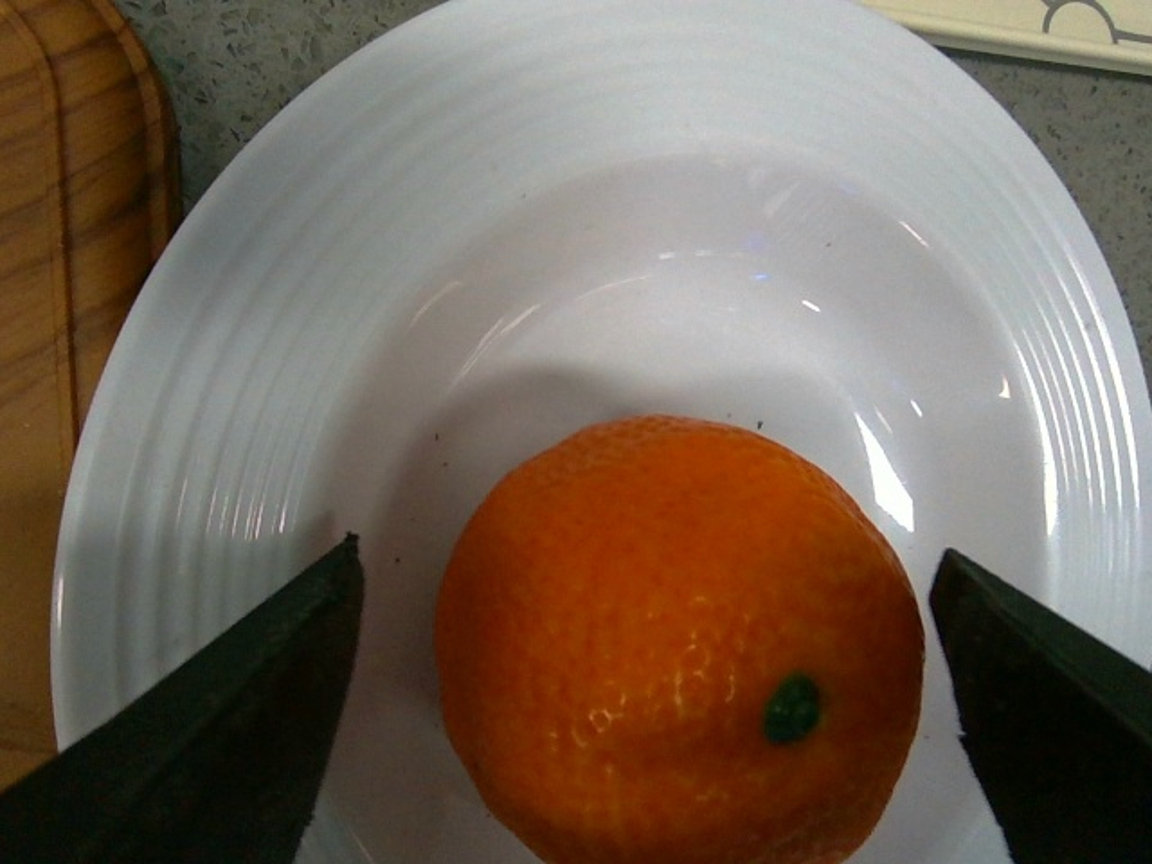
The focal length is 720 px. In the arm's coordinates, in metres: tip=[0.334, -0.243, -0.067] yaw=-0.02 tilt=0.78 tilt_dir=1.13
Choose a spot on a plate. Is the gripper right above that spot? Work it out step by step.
Plate: at (233, 359)
Where the gripper would land: (648, 573)
Offset right in the picture ≈ -0.057 m
Offset up in the picture ≈ 0.028 m
Picture right, in the arm's axes = (cos(yaw), sin(yaw)) = (cos(-0.02), sin(-0.02)) = (1.000, -0.020)
Picture up, in the arm's axes = (-sin(yaw), cos(yaw)) = (0.020, 1.000)
Move = offset right × picture right + offset up × picture up = -0.057 × (1.000, -0.020) + 0.028 × (0.020, 1.000) = (-0.056, 0.029) m
Goal = tip + move = (0.334, -0.243) + (-0.056, 0.029) = (0.278, -0.214) m
Distance to move = √((-0.056)² + 0.029²) = 0.063 m
Lined up (within 0.02 m)? 0.063 ≥ 0.02, so no
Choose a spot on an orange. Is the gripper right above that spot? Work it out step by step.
Orange: at (675, 639)
Where the gripper would land: (648, 573)
Offset right in the picture ≈ -0.005 m (measured parallel to the ground, though from here the point appears right of the landing spot)
Offset up in the picture ≈ -0.008 m
Picture right, in the arm's axes = (cos(yaw), sin(yaw)) = (cos(-0.02), sin(-0.02)) = (1.000, -0.020)
Picture up, in the arm's axes = (-sin(yaw), cos(yaw)) = (0.020, 1.000)
Move = offset right × picture right + offset up × picture up = -0.005 × (1.000, -0.020) + (-0.008) × (0.020, 1.000) = (-0.005, -0.008) m
Goal = tip + move = (0.334, -0.243) + (-0.005, -0.008) = (0.329, -0.251) m
Distance to move = √((-0.005)² + (-0.008)²) = 0.009 m
Lined up (within 0.02 m)? 0.009 < 0.02, so yes
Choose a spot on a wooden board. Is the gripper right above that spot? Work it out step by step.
Wooden board: at (56, 359)
Where the gripper would land: (648, 573)
Offset right in the picture ≈ -0.082 m
Offset up in the picture ≈ 0.030 m
Picture right, in the arm's axes = (cos(yaw), sin(yaw)) = (cos(-0.02), sin(-0.02)) = (1.000, -0.020)
Picture up, in the arm's axes = (-sin(yaw), cos(yaw)) = (0.020, 1.000)
Move = offset right × picture right + offset up × picture up = -0.082 × (1.000, -0.020) + 0.030 × (0.020, 1.000) = (-0.081, 0.032) m
Goal = tip + move = (0.334, -0.243) + (-0.081, 0.032) = (0.253, -0.211) m
Distance to move = √((-0.081)² + 0.032²) = 0.087 m
Lined up (within 0.02 m)? 0.087 ≥ 0.02, so no
